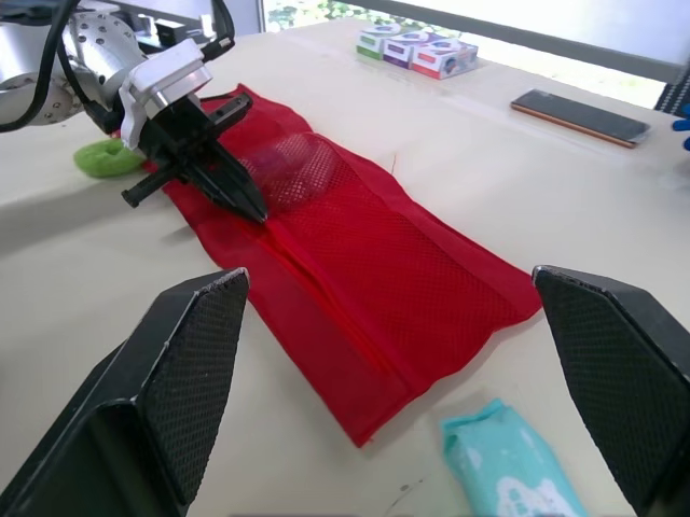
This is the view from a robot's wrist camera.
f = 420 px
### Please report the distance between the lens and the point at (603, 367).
7.5 cm

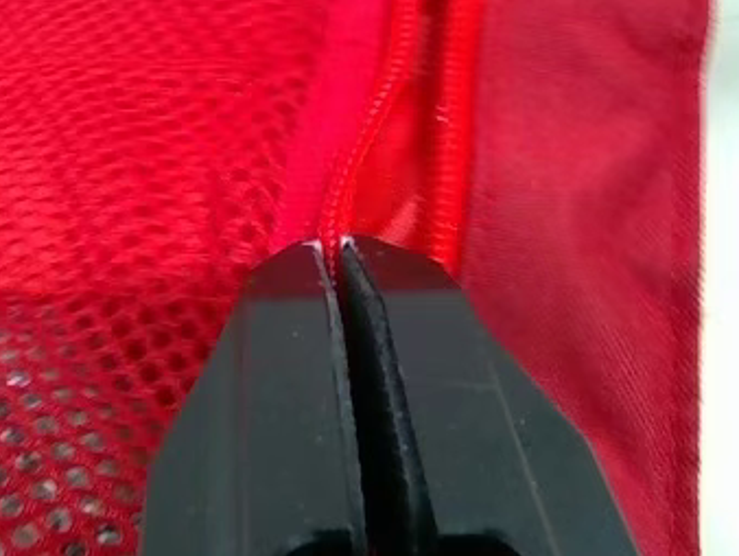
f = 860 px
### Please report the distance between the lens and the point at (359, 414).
7.7 cm

